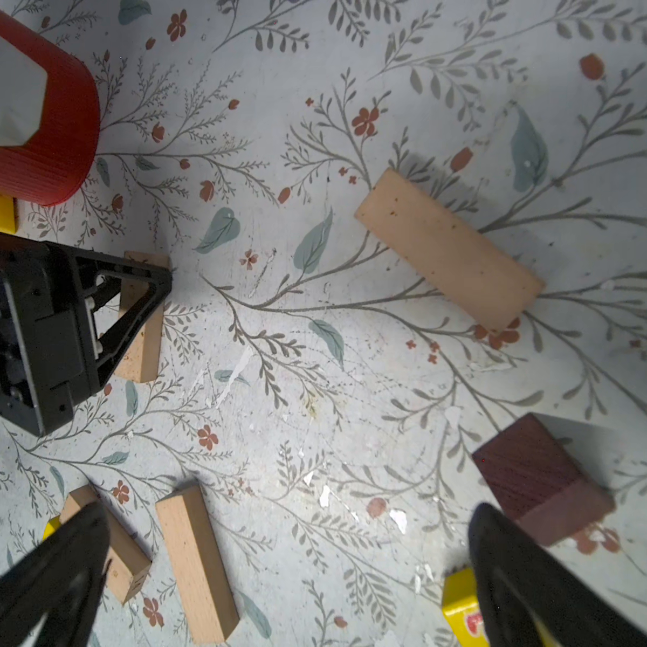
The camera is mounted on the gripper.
Physically, the plain tan plank at x=457, y=259 is about 7.4cm in length.
Looking through the camera, the plain tan plank at x=457, y=259 is about 14.4cm away.
